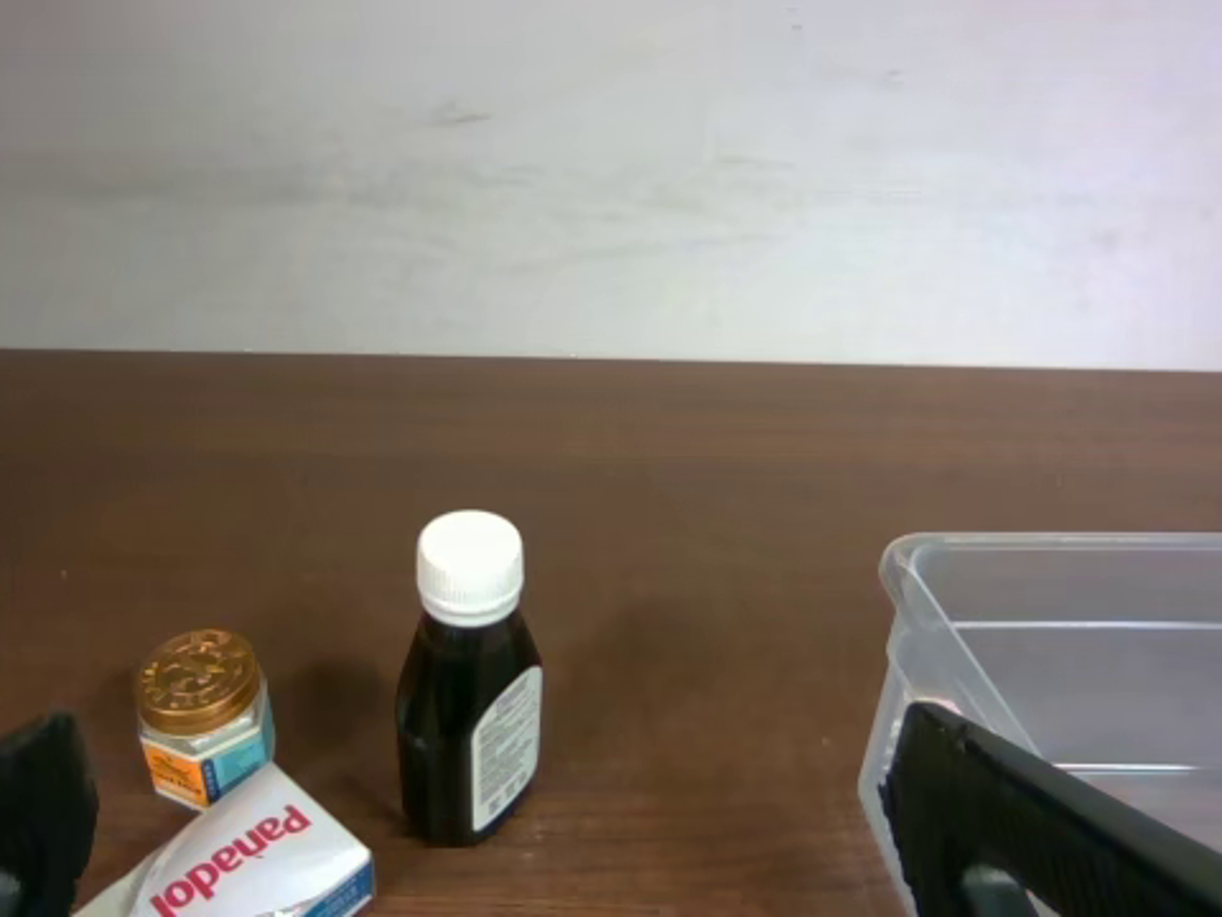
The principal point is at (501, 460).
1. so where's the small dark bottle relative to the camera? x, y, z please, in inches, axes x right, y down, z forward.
(-0.3, 2.4, 9.3)
